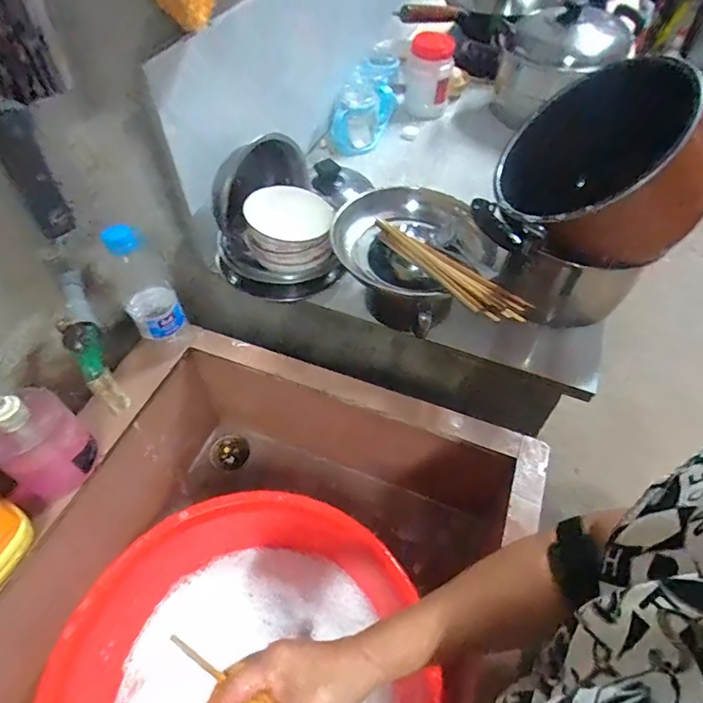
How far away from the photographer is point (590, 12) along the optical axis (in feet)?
3.026

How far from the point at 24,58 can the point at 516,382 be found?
652mm

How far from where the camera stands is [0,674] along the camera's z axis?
55.0 cm

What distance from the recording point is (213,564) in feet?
2.153

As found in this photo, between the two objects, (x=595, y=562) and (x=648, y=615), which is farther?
(x=595, y=562)

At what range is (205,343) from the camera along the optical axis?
2.167 ft

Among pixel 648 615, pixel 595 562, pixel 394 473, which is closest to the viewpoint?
pixel 648 615

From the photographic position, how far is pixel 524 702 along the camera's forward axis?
0.335m

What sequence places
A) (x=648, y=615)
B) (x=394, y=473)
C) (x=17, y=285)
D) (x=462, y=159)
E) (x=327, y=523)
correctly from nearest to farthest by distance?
(x=648, y=615)
(x=17, y=285)
(x=327, y=523)
(x=394, y=473)
(x=462, y=159)

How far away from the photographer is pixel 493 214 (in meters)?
0.628

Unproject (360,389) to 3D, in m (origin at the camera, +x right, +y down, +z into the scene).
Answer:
(0.012, 0.050, 0.620)

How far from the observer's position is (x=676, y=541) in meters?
0.250

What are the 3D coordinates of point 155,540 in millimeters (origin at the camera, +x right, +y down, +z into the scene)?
(-240, 231, 580)

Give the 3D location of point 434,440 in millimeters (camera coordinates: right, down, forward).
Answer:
(106, 113, 603)

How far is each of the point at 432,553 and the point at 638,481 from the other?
92.3 cm

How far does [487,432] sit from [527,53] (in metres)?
0.798

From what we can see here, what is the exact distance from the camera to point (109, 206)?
561 millimetres

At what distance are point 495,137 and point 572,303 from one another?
0.623m

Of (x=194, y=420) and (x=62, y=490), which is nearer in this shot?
(x=62, y=490)

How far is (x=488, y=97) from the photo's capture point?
109.4cm

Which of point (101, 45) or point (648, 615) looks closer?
point (648, 615)

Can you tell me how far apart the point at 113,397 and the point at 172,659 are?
37.1 centimetres

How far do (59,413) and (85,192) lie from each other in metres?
0.244
